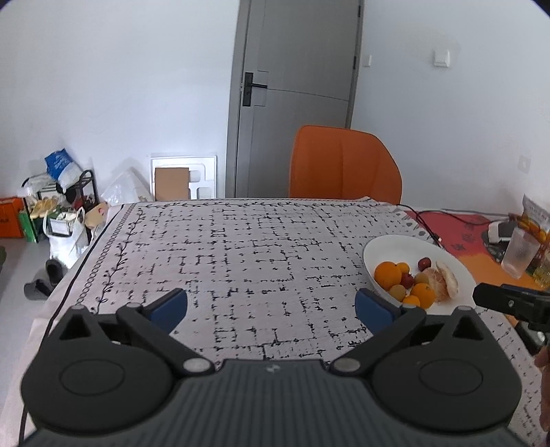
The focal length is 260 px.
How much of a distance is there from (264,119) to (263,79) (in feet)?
0.921

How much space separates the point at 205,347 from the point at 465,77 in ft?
4.147

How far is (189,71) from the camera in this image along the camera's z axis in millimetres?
1347

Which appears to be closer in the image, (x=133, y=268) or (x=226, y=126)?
(x=133, y=268)

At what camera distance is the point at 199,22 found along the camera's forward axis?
1.180 meters

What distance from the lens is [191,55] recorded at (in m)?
1.294

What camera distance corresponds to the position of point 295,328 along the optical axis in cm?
27.9

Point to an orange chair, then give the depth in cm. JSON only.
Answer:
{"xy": [344, 165], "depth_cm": 89.2}

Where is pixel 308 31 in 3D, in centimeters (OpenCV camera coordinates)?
(23.8, -133.8, 133.9)

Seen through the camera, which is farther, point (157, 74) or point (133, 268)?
point (157, 74)

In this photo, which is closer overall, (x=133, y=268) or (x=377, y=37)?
(x=133, y=268)

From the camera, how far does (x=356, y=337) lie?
0.271m

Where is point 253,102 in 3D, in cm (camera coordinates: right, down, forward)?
(-13.3, -83.4, 153.3)

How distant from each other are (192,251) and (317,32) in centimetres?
174.1

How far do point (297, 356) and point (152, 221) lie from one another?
36.6 cm

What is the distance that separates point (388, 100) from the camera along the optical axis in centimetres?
127.2

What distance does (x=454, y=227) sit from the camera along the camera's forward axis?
59.5cm

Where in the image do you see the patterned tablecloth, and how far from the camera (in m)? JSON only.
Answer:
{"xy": [241, 261], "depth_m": 0.373}

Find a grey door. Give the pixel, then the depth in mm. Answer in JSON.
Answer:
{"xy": [299, 96], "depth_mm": 1570}

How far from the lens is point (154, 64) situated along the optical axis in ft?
4.146
